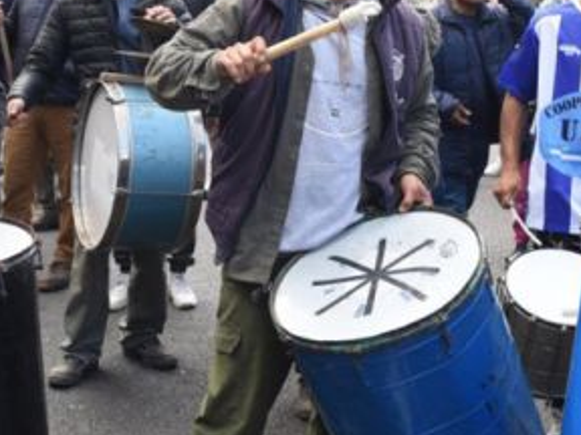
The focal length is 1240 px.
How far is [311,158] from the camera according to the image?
12.1ft

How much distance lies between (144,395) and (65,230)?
1833mm

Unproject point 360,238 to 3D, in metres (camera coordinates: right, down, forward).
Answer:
(0.20, 0.06, 3.64)

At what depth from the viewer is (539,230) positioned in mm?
5112

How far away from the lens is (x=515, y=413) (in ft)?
10.9

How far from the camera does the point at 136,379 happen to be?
579 cm

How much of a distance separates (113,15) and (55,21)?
1.05ft

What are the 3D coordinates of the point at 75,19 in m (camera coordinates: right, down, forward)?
(-1.16, -1.07, 6.55)

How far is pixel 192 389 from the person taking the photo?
5636 mm

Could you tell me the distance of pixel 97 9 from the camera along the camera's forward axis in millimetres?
6550

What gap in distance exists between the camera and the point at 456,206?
20.0ft

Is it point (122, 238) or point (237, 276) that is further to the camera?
point (122, 238)

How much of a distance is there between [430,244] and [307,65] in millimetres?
657

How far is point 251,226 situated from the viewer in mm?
3664

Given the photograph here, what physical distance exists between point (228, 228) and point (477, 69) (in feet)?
9.60

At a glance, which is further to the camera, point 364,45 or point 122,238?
point 122,238

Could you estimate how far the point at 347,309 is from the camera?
3346 mm

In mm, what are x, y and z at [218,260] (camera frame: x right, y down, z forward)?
(-224, 133, 3836)

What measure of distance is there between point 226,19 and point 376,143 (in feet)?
1.98

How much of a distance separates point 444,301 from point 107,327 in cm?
370
